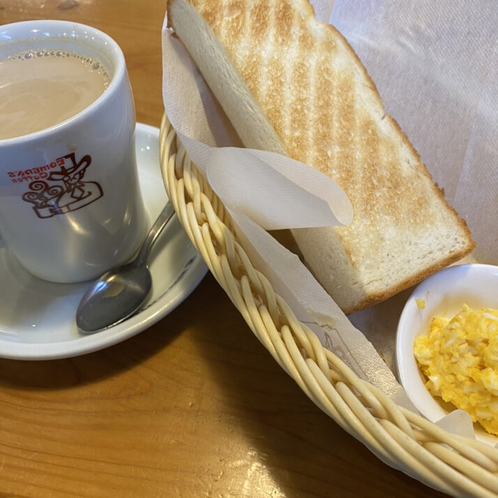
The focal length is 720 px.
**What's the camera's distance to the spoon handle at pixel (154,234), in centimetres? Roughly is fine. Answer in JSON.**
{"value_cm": 41}

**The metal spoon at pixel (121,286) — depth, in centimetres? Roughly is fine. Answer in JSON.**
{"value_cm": 39}

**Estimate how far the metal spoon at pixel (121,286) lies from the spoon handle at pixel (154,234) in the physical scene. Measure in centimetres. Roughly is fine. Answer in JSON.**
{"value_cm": 4}

